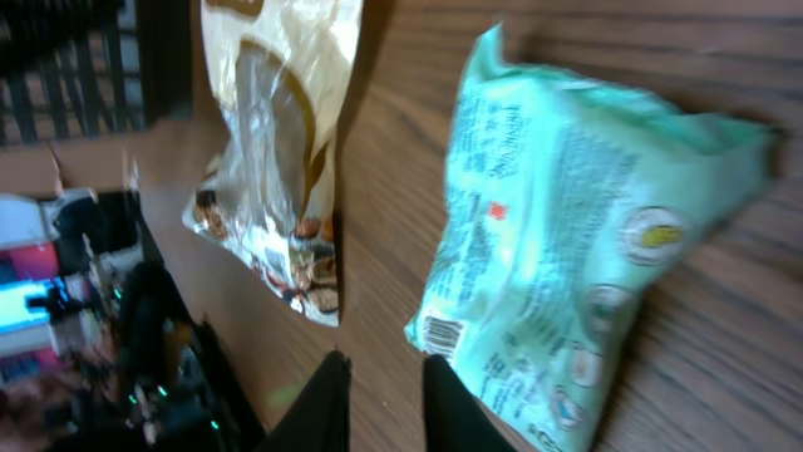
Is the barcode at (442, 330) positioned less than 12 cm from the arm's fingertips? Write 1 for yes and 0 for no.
1

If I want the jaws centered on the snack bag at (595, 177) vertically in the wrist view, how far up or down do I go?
Up by 4.2 cm

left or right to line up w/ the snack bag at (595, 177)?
Right

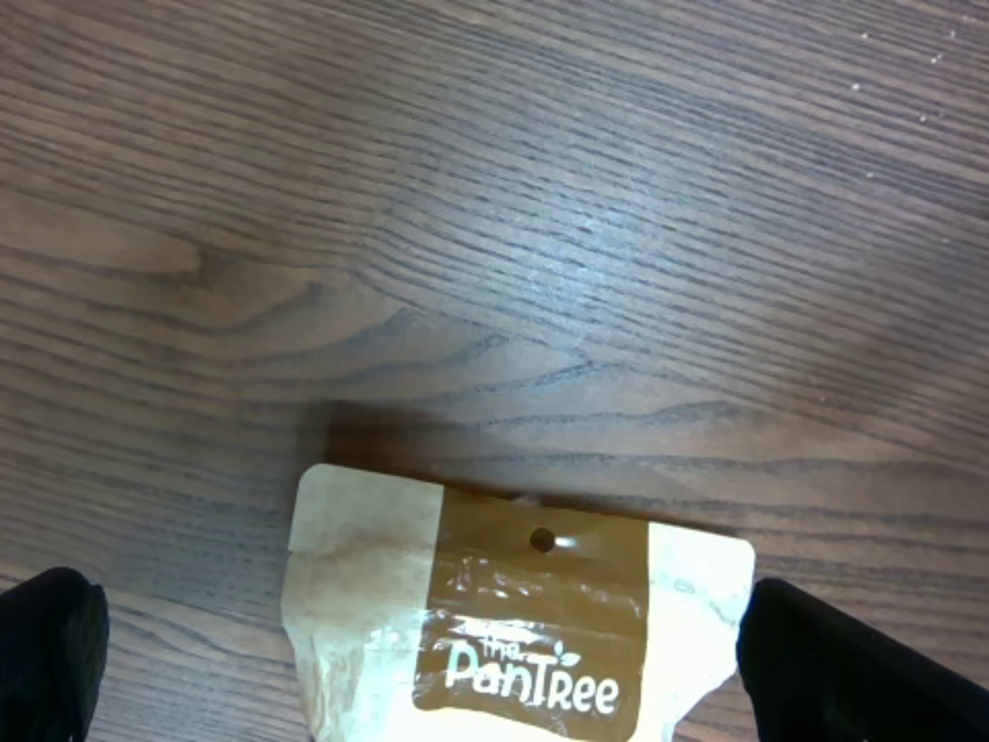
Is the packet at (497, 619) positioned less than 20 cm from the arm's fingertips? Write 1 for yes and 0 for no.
1

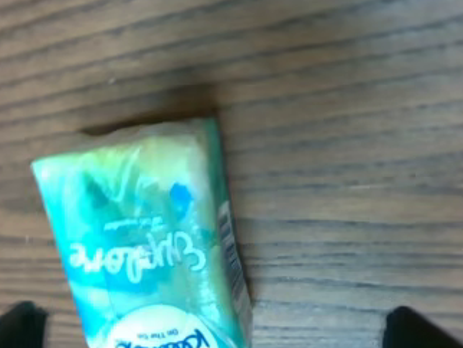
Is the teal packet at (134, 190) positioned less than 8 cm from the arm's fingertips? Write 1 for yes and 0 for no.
1

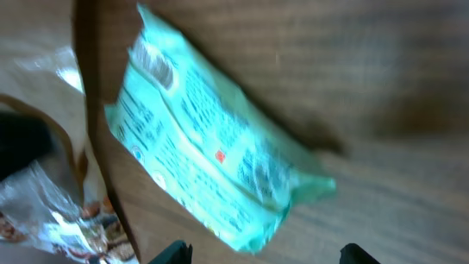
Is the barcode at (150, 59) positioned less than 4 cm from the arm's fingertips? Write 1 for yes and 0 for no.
0

